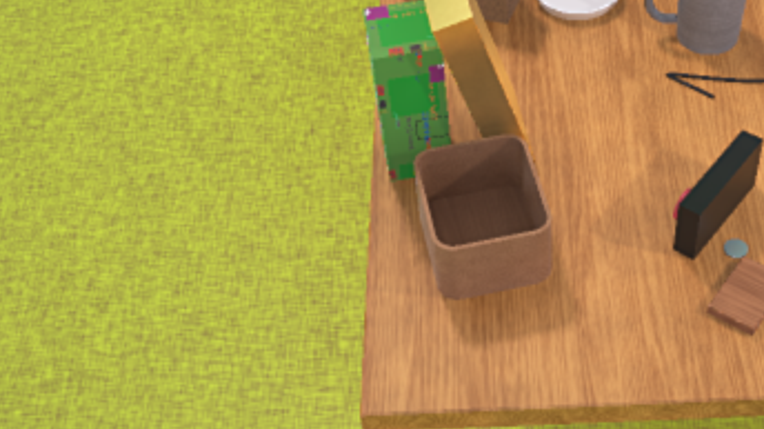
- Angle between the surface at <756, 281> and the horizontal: 0 degrees
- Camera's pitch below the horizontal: 49 degrees
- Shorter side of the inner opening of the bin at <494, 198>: 4in
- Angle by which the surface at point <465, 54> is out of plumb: 0 degrees
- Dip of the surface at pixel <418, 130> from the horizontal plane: 90 degrees
